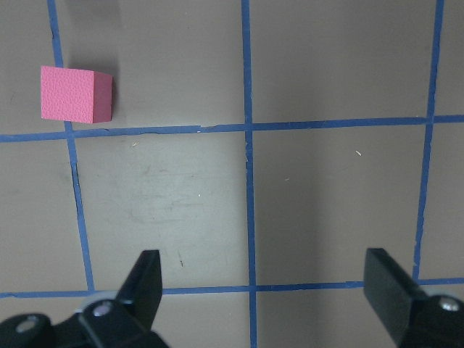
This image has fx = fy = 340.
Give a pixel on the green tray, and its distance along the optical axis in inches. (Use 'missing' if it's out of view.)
missing
